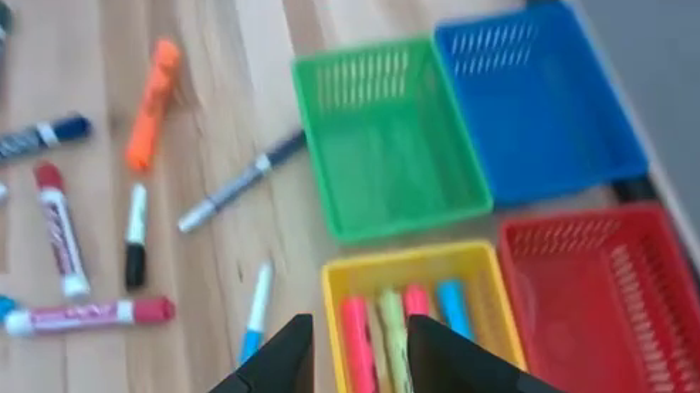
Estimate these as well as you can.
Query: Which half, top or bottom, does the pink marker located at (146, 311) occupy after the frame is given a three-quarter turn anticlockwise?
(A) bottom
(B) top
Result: (B) top
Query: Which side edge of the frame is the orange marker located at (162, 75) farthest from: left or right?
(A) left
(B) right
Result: (B) right
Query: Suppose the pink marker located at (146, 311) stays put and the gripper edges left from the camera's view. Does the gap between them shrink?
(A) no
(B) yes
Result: (B) yes
